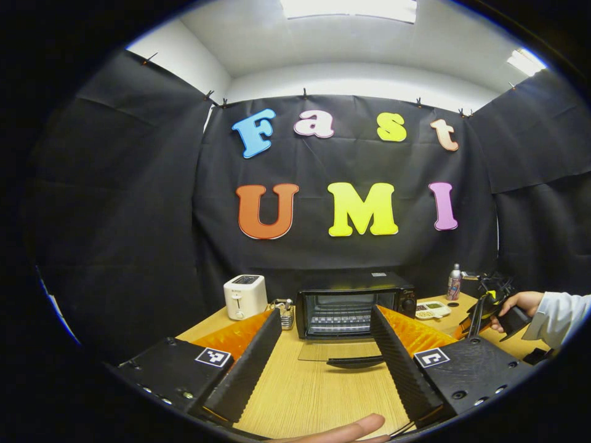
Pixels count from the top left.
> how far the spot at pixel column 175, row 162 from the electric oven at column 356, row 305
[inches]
41.5 inches
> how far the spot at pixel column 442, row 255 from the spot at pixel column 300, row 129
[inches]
41.7 inches
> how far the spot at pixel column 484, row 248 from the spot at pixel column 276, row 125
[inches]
54.9 inches
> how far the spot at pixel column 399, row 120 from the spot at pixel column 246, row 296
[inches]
50.0 inches
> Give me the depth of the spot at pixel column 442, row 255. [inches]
30.0 inches
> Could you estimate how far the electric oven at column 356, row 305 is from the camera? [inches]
24.6 inches
